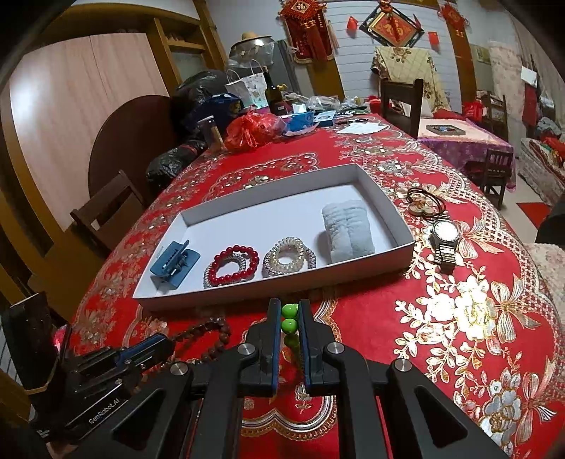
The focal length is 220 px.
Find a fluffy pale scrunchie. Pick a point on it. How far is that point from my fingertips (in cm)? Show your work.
Where the fingertips would meet: at (285, 311), depth ≈ 12.9 cm
Fluffy pale scrunchie: at (348, 231), depth ≈ 21.0 cm
Forward = object depth - fingertip depth = 21.0 - 12.9 = 8.1 cm
Right of the fingertips ≈ 6.3 cm
Down from the fingertips ≈ -5.6 cm
Total distance = sqrt(forward^2 + right^2 + down^2) = sqrt(8.1^2 + 6.3^2 + (-5.6)^2) = 11.7 cm
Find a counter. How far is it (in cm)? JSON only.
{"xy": [459, 318], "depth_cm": 14.0}
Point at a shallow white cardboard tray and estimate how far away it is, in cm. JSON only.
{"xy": [247, 293], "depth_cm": 21.4}
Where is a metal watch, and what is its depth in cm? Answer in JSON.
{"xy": [445, 237], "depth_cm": 19.4}
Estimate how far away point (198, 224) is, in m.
0.393
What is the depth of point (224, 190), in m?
0.491
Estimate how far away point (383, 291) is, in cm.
19.0
